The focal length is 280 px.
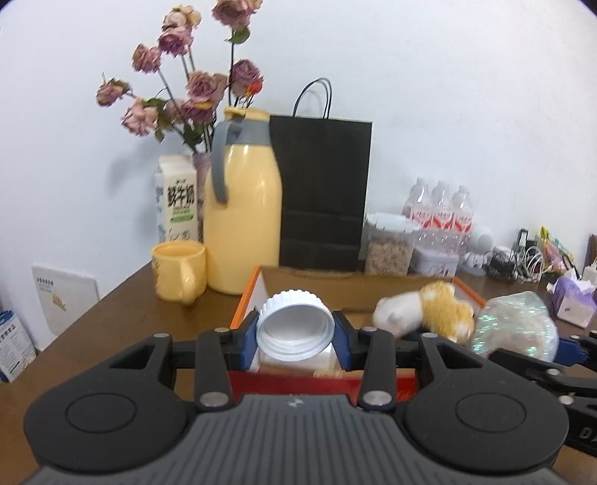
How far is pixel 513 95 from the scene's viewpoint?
548 millimetres

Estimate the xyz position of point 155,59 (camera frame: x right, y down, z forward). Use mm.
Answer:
(-281, -378, 403)

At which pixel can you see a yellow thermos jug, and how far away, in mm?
(243, 209), 431 mm

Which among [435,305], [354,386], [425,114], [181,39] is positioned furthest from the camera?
[425,114]

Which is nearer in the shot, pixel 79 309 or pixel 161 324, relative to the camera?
pixel 161 324

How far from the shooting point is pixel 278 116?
20.94 inches

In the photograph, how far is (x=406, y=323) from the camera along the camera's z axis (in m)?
0.326

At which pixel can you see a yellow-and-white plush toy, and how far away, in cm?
(425, 313), 31.9 cm

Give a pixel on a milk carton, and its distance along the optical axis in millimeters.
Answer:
[177, 200], 508 millimeters

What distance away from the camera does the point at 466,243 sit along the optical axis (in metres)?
0.646

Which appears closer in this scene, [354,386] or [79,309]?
[354,386]

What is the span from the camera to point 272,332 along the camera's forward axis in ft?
0.487

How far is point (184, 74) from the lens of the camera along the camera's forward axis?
58.5 centimetres

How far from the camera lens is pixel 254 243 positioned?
0.457 meters

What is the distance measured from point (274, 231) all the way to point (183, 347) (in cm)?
39.5

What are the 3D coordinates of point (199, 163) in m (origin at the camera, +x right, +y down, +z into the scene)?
(-0.201, -0.176, 0.529)

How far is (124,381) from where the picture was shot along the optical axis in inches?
2.34

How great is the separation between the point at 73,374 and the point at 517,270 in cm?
100.2

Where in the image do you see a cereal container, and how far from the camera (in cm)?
(388, 244), 56.6 cm

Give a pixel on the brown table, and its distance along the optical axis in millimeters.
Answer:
(112,321), 340 millimeters

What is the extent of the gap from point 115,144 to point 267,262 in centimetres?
59.6

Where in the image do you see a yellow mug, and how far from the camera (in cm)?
(179,271), 39.3 cm

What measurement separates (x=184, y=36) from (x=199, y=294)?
453 millimetres
